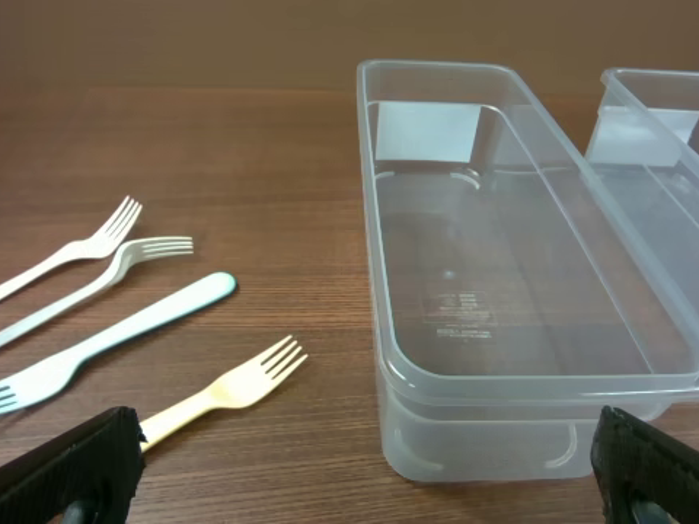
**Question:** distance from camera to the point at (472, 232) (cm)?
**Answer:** About 38.0 cm.

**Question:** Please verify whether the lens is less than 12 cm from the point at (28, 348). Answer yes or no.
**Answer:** No.

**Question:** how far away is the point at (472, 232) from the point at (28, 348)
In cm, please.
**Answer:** About 31.4 cm.

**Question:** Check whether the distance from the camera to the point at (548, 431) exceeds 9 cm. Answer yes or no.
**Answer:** Yes.

